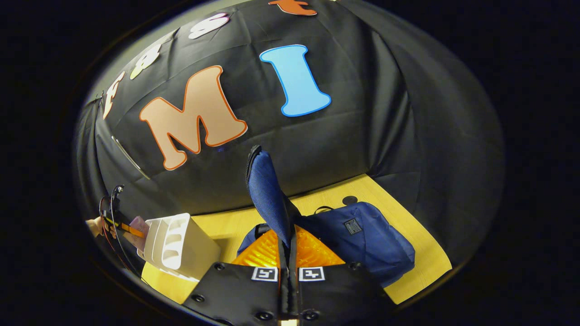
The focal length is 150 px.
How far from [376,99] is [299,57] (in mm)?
329

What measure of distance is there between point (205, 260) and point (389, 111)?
33.74 inches

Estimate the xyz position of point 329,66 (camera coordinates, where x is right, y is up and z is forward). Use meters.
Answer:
(0.135, 0.376, 0.356)

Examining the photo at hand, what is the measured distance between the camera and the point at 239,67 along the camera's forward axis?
318mm

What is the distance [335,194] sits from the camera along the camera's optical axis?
54.2 centimetres

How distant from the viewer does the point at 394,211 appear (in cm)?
35.2

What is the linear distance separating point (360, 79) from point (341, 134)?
25.8 centimetres

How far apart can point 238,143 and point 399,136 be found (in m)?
0.638

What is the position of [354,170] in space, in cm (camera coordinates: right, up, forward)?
(27.8, -1.4, 57.3)

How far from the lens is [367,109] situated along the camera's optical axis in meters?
0.442

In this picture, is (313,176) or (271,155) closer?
(271,155)

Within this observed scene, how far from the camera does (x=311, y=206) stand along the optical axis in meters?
0.512

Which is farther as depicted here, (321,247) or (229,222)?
(229,222)

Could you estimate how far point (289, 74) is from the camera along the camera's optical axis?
35.4 centimetres

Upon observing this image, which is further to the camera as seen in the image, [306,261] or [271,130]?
[271,130]

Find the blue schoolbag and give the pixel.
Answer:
(362, 240)

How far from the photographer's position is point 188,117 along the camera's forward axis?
0.348 meters

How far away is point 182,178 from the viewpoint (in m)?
0.454
